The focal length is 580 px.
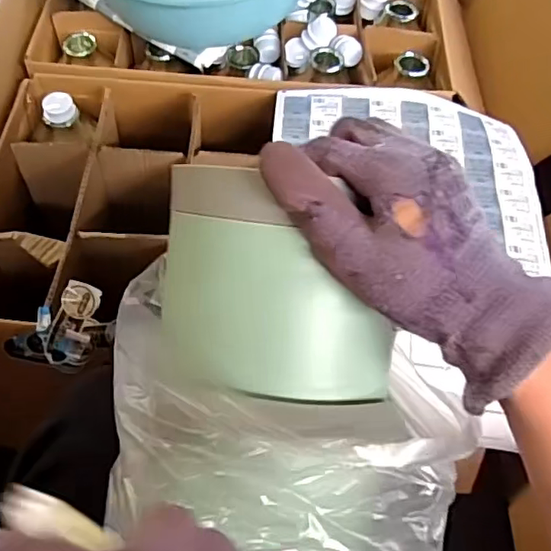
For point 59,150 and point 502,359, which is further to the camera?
point 59,150

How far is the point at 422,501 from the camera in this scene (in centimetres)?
31.1

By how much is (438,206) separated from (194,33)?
584 millimetres

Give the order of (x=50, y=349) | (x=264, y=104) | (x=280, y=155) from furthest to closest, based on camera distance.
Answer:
(x=264, y=104), (x=50, y=349), (x=280, y=155)

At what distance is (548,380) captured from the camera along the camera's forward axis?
26.8 cm

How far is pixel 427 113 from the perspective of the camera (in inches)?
28.58

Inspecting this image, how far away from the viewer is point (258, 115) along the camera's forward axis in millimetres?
776

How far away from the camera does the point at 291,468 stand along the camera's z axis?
0.905 ft

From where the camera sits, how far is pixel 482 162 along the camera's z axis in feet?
2.316

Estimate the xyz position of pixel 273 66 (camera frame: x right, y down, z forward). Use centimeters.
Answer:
(-0.4, -28.8, 77.4)

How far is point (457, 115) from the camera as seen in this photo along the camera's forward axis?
734 millimetres

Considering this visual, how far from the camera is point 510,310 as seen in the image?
10.17 inches

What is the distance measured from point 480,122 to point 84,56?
0.541m

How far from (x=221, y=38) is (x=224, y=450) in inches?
24.45

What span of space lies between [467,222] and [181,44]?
59.9 cm

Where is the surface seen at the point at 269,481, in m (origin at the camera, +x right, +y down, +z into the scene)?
(-0.004, 0.093, 0.279)

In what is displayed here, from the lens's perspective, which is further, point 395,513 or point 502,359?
point 395,513

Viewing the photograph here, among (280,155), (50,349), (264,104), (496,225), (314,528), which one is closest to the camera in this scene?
(280,155)

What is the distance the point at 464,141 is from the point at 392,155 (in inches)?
19.93

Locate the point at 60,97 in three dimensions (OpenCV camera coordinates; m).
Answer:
(-0.279, -0.231, 0.704)

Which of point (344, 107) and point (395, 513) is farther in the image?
point (344, 107)

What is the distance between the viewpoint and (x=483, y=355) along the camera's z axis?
0.261 metres

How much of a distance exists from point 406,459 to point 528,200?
0.506m
